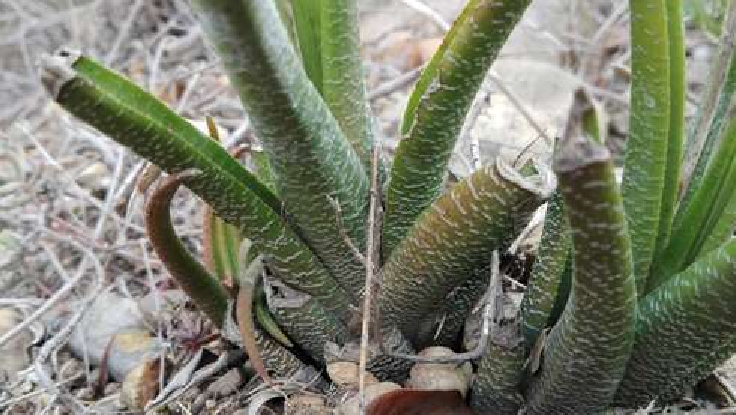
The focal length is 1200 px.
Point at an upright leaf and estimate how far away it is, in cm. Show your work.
Location: (190, 154)
Edges: (51, 57), (346, 301)
Size in the image = √((346 - 51)² + (301 - 57)²) = 383 px
Physical size ≈ 13.7 cm
Distance from the camera = focal length × physical size / size in the image = 1200 × 13.7 / 383 = 42.9 cm
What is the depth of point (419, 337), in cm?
51.8
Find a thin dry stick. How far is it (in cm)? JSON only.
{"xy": [370, 283], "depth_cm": 47.1}
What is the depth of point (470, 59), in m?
0.43
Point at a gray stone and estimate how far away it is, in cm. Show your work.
Location: (440, 373)
Edges: (410, 369), (470, 376)
Size in the image = √((470 - 410)² + (376 - 369)²) = 60 px
Physical size ≈ 2.5 cm
Distance from the camera = focal length × physical size / size in the image = 1200 × 2.5 / 60 = 50.0 cm
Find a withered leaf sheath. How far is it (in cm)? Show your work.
Location: (452, 247)
Edges: (385, 325), (517, 172)
Size in the image = √((517 - 385)² + (325 - 172)²) = 202 px
Physical size ≈ 7.7 cm
Distance from the camera = focal length × physical size / size in the image = 1200 × 7.7 / 202 = 45.7 cm
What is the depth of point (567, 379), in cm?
45.6
